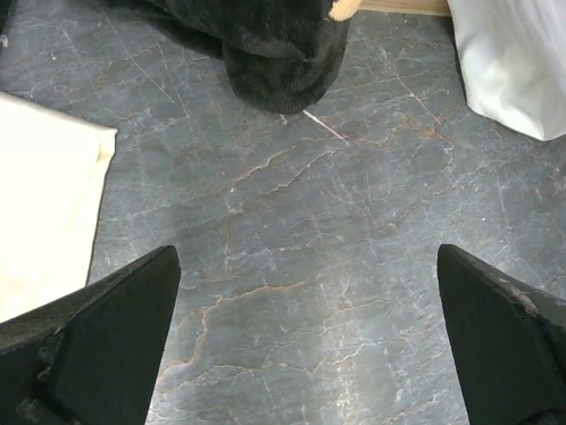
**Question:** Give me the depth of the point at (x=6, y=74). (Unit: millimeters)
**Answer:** Somewhere near 319 millimeters.

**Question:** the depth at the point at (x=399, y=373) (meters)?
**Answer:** Roughly 0.352 meters.

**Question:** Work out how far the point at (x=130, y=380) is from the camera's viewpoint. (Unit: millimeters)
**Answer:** The point at (x=130, y=380) sits about 112 millimeters away.

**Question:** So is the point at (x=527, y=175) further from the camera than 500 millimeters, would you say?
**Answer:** Nope

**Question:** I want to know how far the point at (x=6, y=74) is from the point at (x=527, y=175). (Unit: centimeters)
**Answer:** I'd say 43.1 centimeters.

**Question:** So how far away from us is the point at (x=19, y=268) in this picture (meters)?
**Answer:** About 0.303 meters.

